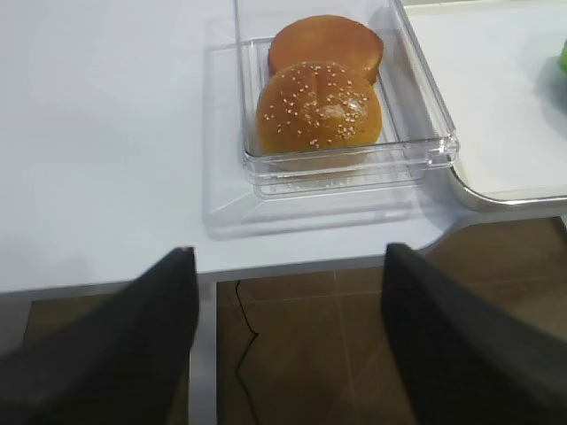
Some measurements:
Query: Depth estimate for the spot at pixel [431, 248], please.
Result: ~29.1 centimeters
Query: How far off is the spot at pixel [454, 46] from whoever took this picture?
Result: ~39.6 centimeters
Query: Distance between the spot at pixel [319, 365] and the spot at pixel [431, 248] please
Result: ~79.7 centimeters
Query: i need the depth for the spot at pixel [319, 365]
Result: ~100.2 centimeters
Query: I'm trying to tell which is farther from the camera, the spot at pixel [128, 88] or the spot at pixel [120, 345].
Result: the spot at pixel [128, 88]
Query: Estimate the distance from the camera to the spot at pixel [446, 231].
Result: ~29.3 centimeters
